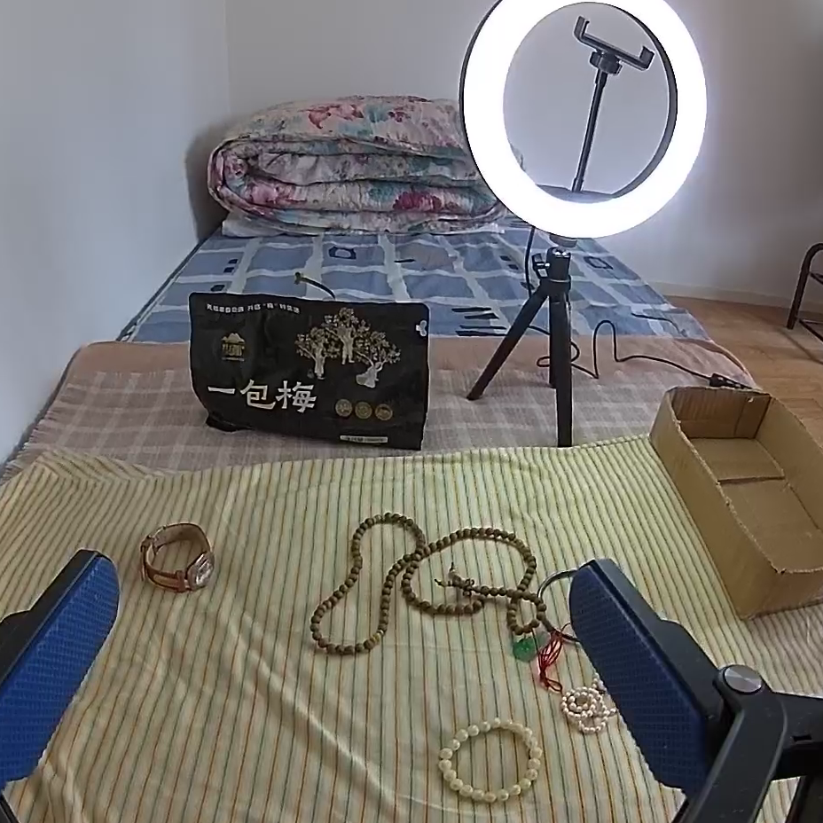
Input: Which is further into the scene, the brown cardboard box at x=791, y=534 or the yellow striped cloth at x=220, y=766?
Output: brown cardboard box
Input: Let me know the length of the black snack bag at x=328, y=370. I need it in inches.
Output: 9.2
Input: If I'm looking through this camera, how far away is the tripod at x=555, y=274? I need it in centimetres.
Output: 49.3
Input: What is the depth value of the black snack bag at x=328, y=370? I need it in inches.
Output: 20.3
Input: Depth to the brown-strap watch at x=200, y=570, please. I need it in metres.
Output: 0.386
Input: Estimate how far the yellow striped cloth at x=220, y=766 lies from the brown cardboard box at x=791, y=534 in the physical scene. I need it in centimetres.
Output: 52.3
